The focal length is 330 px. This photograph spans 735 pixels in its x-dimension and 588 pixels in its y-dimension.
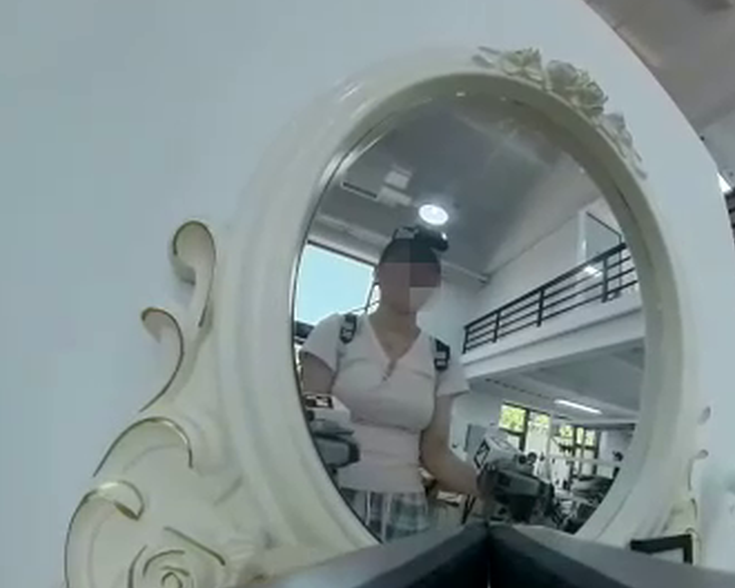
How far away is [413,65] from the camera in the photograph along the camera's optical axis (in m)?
0.346

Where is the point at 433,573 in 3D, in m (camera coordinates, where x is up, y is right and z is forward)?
(-0.067, 0.011, 0.064)

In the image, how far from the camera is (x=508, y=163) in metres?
0.399

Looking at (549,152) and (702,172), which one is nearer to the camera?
(549,152)

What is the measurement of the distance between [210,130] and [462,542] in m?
0.340

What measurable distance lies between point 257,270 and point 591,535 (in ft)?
1.301

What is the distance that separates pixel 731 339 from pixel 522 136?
1.963 ft

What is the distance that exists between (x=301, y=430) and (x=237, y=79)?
0.317 m

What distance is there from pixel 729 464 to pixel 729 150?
5293mm

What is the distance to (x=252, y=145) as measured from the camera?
287 millimetres

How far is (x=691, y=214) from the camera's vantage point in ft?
1.587

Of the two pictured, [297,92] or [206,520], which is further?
[297,92]

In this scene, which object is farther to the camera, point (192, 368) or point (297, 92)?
point (297, 92)

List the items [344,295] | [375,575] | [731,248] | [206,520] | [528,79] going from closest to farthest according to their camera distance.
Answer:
[375,575], [206,520], [344,295], [528,79], [731,248]

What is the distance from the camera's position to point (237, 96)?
307 mm

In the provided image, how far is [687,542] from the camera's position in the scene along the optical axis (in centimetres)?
19.3

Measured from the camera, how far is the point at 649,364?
339mm

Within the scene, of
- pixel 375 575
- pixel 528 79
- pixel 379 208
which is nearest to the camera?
pixel 375 575

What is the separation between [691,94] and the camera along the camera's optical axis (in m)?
2.828

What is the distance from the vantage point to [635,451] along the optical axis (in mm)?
289

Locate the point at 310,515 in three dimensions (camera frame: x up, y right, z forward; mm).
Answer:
(-139, -45, 196)

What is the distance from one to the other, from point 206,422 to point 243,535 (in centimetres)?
7.5

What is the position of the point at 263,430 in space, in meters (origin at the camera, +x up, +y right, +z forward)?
(-0.085, -0.070, 0.213)
